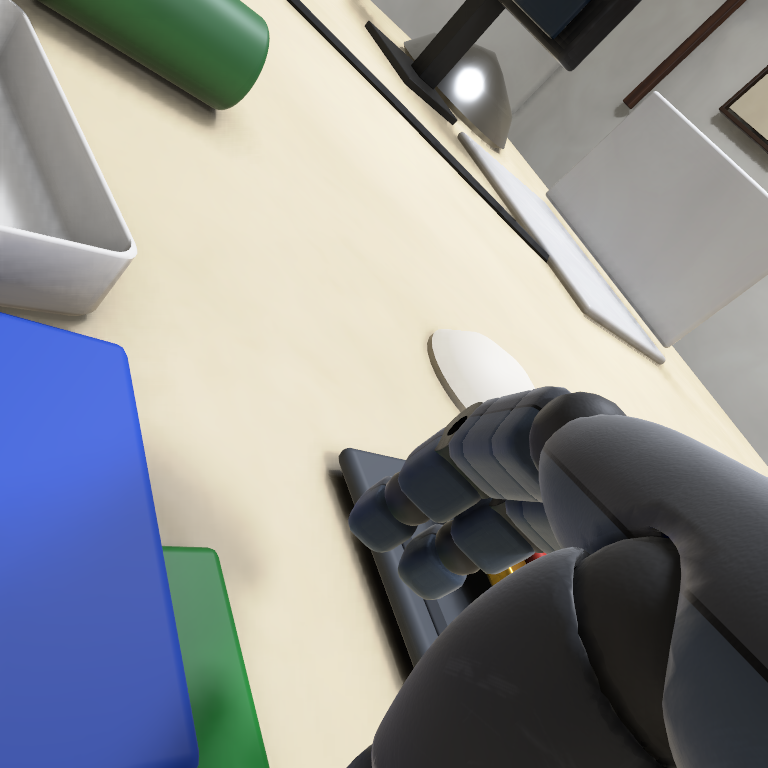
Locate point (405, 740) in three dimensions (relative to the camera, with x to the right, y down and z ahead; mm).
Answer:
(2, 40, 75)

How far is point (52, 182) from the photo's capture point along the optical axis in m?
0.271

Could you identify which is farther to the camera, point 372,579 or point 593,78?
point 593,78

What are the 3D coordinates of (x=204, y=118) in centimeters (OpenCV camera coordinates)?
(-12.4, -18.3, 45.7)

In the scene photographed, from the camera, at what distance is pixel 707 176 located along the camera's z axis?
125.9 cm

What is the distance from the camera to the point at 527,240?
1080mm

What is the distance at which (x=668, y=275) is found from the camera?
1.266m

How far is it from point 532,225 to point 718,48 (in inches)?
117.75

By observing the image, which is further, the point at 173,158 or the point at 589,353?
the point at 589,353

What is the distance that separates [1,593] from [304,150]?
0.496 metres

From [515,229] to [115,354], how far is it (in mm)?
949

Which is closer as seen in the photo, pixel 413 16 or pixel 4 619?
pixel 4 619

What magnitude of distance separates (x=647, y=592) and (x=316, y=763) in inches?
6.64

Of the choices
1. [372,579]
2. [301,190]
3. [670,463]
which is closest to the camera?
[670,463]

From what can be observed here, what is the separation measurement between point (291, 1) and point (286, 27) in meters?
0.155

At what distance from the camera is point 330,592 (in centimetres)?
24.9

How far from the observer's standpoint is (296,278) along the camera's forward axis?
39.9 cm

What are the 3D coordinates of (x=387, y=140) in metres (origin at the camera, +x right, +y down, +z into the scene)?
(0.004, -0.307, 0.835)

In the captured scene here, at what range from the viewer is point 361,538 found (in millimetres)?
176

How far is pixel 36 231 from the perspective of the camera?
0.257 metres

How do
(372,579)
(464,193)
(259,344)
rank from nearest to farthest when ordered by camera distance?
(372,579) < (259,344) < (464,193)

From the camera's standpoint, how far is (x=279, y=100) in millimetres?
612

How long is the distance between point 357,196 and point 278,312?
271 millimetres
